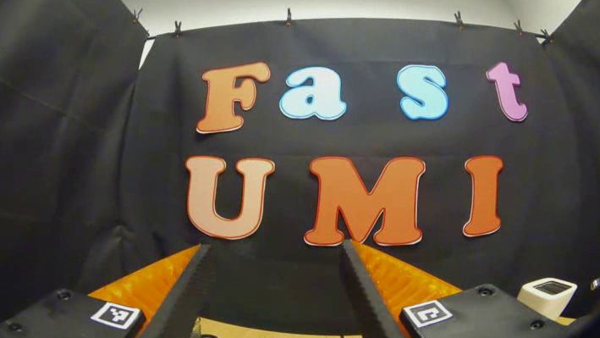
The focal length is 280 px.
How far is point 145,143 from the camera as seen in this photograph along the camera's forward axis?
0.86m

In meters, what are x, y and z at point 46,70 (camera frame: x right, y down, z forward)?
(-0.704, -0.269, 0.453)

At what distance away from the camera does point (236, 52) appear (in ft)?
3.05

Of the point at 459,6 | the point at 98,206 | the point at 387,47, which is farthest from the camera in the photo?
the point at 459,6

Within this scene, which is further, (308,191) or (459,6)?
(459,6)

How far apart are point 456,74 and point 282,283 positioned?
988mm

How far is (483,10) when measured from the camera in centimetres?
168.3

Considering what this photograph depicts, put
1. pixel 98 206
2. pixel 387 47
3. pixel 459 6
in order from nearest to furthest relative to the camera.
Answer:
pixel 98 206 → pixel 387 47 → pixel 459 6

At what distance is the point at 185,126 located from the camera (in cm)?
90.2

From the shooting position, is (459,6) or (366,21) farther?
(459,6)

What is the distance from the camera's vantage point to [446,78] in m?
0.81

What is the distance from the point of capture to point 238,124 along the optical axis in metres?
0.87

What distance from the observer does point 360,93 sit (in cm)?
84.1

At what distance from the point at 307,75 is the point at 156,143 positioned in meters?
0.61

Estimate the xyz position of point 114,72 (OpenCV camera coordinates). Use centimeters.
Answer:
(-70.1, -38.7, 78.6)

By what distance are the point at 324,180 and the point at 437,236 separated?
41.5 centimetres

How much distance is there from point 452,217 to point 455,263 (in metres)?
0.17

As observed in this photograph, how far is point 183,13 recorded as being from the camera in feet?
6.09

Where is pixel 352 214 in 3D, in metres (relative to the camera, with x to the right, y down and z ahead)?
(0.156, 0.157, 0.786)

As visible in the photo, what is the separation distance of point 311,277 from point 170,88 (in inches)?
36.35

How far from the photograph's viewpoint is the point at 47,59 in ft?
1.47

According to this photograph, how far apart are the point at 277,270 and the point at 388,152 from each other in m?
0.53
